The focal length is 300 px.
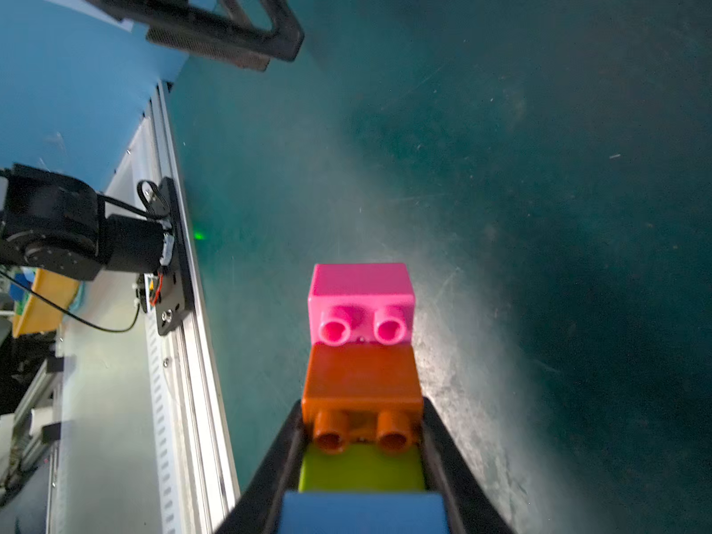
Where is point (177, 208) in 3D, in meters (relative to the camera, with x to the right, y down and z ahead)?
(-0.239, -0.073, 0.397)

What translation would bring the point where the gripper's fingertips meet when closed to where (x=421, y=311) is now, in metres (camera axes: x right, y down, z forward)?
(0.034, -0.025, 0.080)

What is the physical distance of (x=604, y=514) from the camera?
4.79 inches

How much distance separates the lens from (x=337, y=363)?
0.281ft

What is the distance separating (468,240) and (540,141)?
57 mm

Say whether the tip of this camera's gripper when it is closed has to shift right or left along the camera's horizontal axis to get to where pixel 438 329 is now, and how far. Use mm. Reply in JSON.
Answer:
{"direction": "right", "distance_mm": 42}

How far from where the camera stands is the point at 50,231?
10.52 inches

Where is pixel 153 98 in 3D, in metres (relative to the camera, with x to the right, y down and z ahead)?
(-0.371, -0.289, 0.537)

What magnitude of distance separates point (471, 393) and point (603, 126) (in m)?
0.133

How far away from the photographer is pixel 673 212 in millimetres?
120

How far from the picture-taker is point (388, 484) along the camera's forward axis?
7.2cm

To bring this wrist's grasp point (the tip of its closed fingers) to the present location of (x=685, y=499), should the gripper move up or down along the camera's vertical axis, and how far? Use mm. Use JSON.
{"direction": "down", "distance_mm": 29}

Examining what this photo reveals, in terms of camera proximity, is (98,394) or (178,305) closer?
(178,305)

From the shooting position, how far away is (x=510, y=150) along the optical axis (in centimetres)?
15.8

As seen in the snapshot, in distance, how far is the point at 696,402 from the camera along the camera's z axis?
0.364 feet

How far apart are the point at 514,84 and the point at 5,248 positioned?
408 millimetres

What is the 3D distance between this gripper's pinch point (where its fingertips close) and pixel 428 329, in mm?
86

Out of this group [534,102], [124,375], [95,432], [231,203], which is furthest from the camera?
[95,432]

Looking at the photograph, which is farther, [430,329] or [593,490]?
[430,329]

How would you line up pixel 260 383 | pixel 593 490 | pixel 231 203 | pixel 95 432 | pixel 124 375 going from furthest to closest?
1. pixel 95 432
2. pixel 124 375
3. pixel 231 203
4. pixel 260 383
5. pixel 593 490

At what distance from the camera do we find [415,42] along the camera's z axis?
0.661ft

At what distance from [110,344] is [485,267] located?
1.891 ft

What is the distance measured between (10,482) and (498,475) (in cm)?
104.2

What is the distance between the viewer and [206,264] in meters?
0.328

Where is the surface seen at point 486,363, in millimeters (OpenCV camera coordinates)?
(66, 45, 153)

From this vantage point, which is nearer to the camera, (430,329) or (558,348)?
(558,348)

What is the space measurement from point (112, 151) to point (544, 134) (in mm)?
755
